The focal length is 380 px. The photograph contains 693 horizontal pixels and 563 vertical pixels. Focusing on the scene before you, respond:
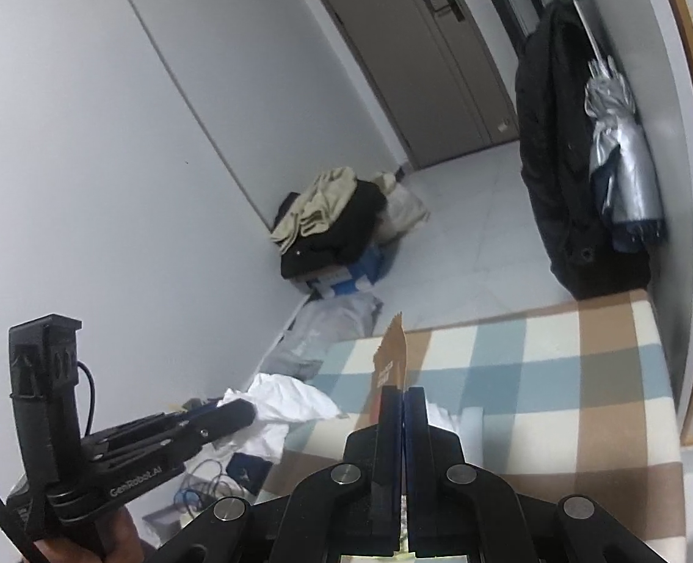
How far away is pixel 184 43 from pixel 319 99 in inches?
36.01

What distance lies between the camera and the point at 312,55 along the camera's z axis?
2.02 metres

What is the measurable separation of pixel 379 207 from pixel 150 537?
1.48m

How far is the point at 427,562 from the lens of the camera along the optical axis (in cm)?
24.4

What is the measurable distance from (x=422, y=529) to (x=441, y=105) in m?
2.58

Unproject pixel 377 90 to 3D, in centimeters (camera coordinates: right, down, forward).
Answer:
(17.5, -132.0, 236.0)

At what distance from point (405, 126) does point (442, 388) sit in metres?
2.42

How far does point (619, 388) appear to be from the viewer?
0.855 feet

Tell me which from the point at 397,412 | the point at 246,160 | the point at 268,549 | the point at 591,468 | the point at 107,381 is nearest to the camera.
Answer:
the point at 268,549

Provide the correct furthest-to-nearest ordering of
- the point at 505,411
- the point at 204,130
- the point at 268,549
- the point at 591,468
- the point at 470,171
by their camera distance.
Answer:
the point at 470,171
the point at 204,130
the point at 505,411
the point at 591,468
the point at 268,549

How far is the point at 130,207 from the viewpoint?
108.8 cm

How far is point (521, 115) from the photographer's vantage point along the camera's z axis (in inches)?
15.75

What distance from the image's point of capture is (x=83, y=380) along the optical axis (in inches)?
34.42

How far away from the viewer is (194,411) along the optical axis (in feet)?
0.74

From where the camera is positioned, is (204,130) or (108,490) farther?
(204,130)

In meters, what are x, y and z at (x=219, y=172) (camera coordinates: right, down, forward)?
(-0.511, -0.429, 1.396)

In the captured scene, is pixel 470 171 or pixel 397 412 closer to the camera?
pixel 397 412

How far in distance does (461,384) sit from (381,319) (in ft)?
3.17

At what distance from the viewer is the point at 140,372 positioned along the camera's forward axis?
103.0cm

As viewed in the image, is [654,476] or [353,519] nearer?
[353,519]

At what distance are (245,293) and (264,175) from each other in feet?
1.75

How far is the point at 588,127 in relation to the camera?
350mm

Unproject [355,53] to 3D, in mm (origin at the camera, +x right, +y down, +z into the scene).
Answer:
(9, -1542, 2223)
